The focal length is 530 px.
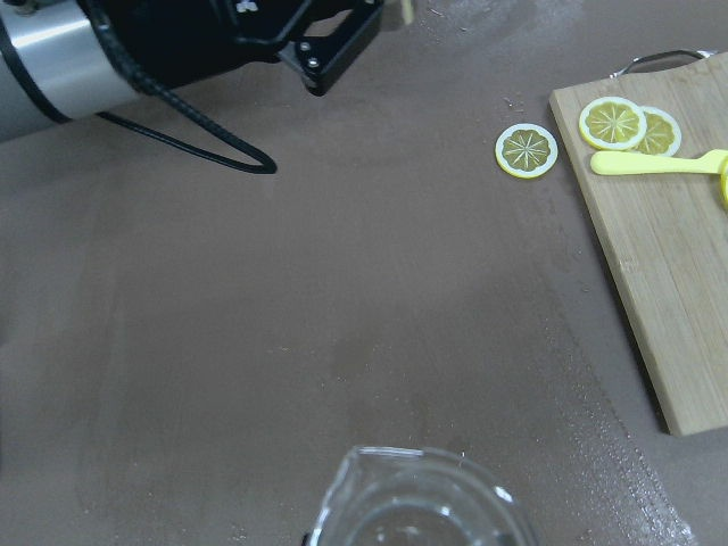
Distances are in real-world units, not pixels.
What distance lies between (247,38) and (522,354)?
331 mm

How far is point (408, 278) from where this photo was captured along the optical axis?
483 millimetres

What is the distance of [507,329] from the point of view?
0.47 m

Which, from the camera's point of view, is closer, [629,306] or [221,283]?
[629,306]

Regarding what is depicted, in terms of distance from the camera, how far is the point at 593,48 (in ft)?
1.78

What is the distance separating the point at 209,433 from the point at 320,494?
0.11m

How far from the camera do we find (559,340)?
46.0 centimetres

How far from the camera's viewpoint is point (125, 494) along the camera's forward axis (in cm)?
44.3

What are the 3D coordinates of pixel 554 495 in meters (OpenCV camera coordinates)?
(0.153, 0.182, 0.426)

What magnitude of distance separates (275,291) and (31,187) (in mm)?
279

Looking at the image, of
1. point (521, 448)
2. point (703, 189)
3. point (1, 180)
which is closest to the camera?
point (521, 448)

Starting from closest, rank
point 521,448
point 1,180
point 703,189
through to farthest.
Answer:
point 521,448
point 703,189
point 1,180

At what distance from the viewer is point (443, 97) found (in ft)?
1.76

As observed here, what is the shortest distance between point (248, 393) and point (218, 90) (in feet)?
1.03

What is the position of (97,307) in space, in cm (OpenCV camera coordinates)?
(-25.0, 3.4, 49.1)

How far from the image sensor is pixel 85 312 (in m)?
0.49

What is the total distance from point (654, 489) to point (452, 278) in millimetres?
237

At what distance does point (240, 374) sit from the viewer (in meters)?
0.47

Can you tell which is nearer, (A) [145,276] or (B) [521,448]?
(B) [521,448]

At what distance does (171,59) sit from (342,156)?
9.71 inches

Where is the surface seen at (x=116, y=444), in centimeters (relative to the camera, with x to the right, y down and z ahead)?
(-21.5, 15.0, 45.5)

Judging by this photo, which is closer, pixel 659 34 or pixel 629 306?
pixel 629 306

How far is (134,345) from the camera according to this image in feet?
1.57
